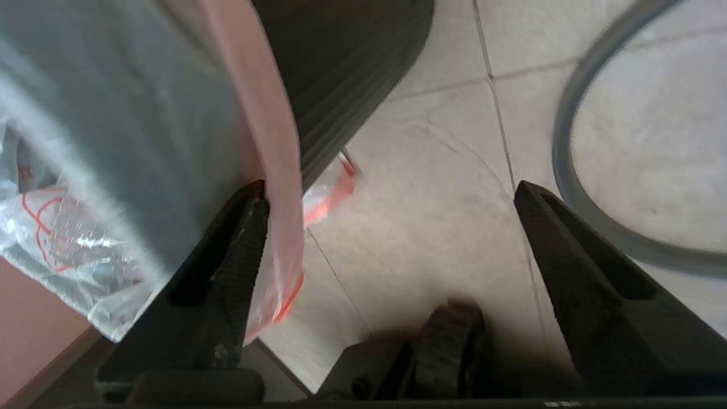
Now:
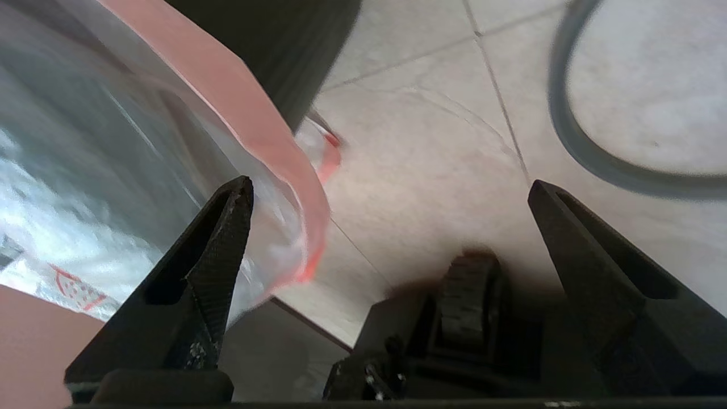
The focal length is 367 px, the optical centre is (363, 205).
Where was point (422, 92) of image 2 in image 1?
[429, 127]
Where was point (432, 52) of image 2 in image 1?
[445, 89]
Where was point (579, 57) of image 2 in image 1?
[585, 112]
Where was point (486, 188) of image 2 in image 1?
[480, 234]
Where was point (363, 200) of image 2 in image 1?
[354, 231]
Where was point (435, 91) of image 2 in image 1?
[442, 128]
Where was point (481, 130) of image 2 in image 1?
[483, 173]
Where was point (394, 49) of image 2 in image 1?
[409, 80]
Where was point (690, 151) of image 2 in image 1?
[687, 222]
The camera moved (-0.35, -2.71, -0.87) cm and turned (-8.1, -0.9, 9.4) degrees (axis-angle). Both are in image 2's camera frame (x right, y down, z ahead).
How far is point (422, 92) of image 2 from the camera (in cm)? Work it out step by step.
In image 1: (429, 127)
Lens distortion: small
Without the rotation = (429, 127) rotated by (8.1, 0.9, -9.4) degrees = (419, 60)
Disparity in y = 60 − 92 = -32 px
Pixels from centre = 60 − 205 = -145 px
Depth = (focal length × move down − pixels from centre × move ahead) ÷ disparity = (367 × (-2.71) − (-145) × (-0.87)) ÷ (-32) = (-994.57 − 126.15) ÷ (-32) = -1120.72 ÷ (-32) = 35.0 cm
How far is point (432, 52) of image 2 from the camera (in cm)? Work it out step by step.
In image 1: (445, 89)
Lens distortion: small
Without the rotation = (445, 89) rotated by (8.1, 0.9, -9.4) degrees = (430, 15)
Disparity in y = 15 − 52 = -37 px
Pixels from centre = 15 − 205 = -190 px
Depth = (focal length × move down − pixels from centre × move ahead) ÷ disparity = (367 × (-2.71) − (-190) × (-0.87)) ÷ (-37) = (-994.57 − 165.3) ÷ (-37) = -1159.87 ÷ (-37) = 31.3 cm
